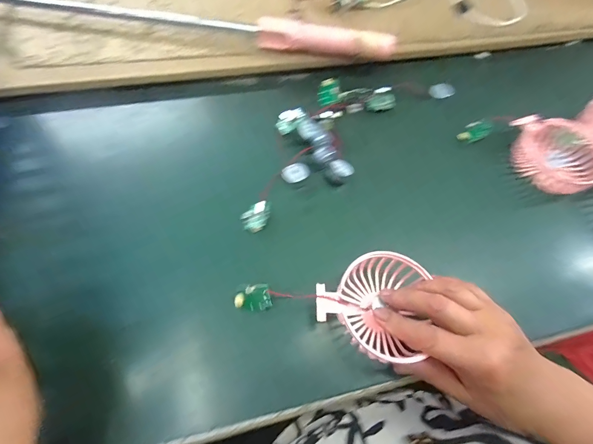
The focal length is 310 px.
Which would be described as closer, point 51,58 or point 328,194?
point 51,58

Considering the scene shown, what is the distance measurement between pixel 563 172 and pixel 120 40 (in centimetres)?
56.1

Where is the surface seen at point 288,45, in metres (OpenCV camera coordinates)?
(-0.010, -0.223, 0.385)

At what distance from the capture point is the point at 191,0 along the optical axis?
43.1cm

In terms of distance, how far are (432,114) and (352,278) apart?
31.3 cm

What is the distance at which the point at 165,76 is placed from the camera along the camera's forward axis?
0.38 metres

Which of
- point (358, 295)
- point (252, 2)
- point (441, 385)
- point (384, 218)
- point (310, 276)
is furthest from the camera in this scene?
point (310, 276)

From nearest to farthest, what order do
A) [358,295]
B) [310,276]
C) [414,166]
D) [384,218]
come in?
1. [358,295]
2. [414,166]
3. [384,218]
4. [310,276]

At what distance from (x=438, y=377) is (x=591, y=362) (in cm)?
85.7

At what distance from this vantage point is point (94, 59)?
1.212 ft

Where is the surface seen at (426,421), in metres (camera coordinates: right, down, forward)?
(0.126, 0.193, 0.295)

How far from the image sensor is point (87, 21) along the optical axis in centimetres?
38.6

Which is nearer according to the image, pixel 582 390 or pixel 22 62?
pixel 582 390

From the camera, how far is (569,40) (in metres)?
0.45

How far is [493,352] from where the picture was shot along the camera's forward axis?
20.9 centimetres

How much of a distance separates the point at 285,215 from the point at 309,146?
282 mm

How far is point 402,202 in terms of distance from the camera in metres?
0.55

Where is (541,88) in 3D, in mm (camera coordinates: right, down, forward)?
(379, -207, 472)

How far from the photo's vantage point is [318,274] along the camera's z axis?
2.099ft

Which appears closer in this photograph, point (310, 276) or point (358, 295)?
point (358, 295)

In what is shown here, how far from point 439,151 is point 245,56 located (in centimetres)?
31.6

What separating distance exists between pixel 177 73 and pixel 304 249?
387 millimetres

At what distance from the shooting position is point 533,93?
1.559ft
